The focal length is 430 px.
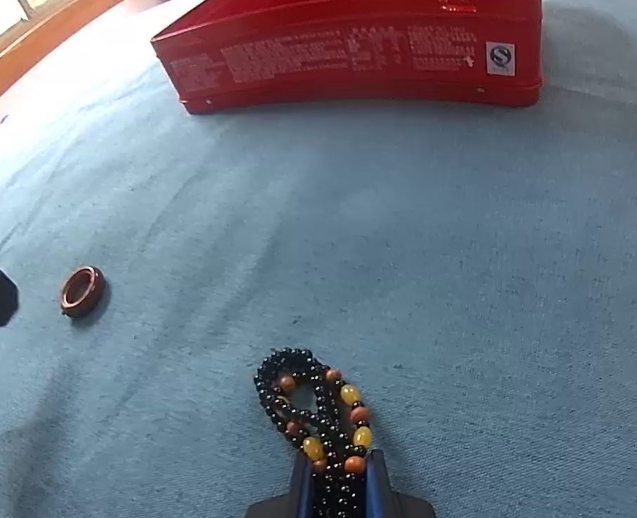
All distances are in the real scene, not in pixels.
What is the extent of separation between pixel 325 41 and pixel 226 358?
184 mm

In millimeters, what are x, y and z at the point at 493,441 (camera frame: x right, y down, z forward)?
(54, 54, 115)

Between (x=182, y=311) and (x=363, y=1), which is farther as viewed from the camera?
(x=363, y=1)

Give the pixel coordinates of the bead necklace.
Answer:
(331,438)

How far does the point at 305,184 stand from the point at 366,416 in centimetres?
12.2

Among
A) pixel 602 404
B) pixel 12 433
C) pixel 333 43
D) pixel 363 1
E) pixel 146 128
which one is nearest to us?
pixel 602 404

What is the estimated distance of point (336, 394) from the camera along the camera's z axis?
0.439ft

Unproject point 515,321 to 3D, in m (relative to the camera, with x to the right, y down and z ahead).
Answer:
(0.069, 0.019, 0.138)

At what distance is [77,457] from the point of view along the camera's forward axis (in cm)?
15.0

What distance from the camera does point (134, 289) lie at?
20.1 cm

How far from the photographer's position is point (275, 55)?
0.247m

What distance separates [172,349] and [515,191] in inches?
6.39

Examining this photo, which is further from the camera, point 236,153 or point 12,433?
point 236,153

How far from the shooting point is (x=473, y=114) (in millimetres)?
219

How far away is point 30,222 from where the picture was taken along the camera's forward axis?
0.294 m

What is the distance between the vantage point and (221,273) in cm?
18.9

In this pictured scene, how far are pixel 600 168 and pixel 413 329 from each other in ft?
0.418

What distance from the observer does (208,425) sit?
144 millimetres
